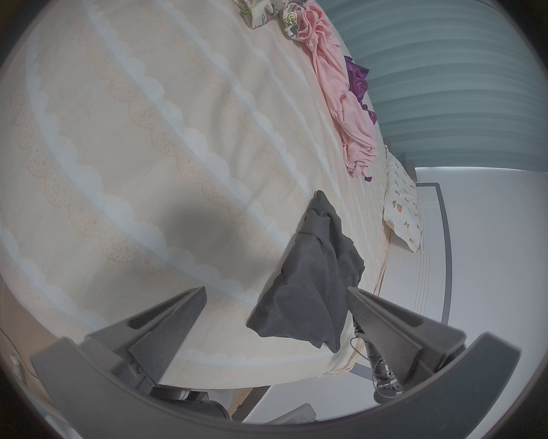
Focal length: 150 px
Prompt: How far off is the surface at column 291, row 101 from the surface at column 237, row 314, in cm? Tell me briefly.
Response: They're about 27.4 cm apart.

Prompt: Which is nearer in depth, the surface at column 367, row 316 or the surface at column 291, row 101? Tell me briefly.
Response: Going with the surface at column 367, row 316.

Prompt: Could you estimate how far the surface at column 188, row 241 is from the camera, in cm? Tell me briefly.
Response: Around 10.6 cm.

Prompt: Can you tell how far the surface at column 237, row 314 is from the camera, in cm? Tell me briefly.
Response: 13.6 cm, roughly.

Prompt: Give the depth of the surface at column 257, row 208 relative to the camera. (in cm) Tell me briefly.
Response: I'd say 15.3 cm.

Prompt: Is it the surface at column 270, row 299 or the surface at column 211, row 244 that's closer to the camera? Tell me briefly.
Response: It's the surface at column 211, row 244.

